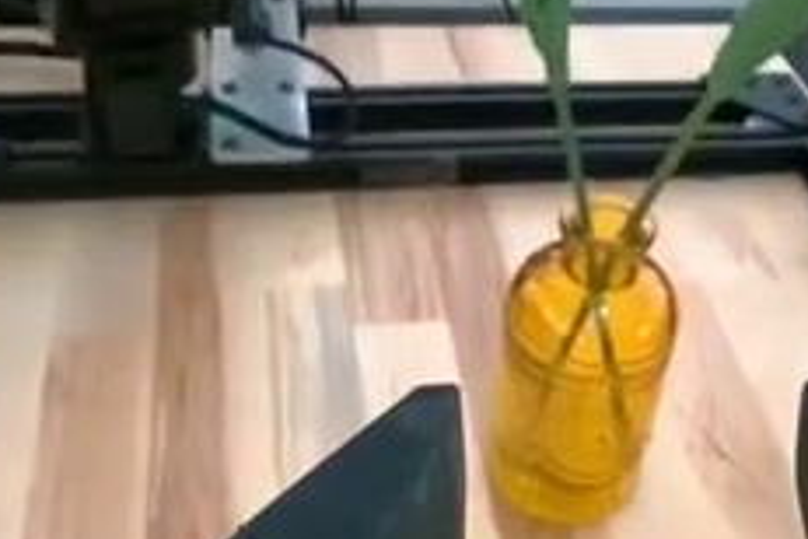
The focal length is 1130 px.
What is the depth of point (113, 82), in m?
0.554
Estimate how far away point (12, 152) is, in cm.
58.2
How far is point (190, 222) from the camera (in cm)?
58.4
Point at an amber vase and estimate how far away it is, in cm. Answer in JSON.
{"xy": [592, 320], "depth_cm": 41.4}
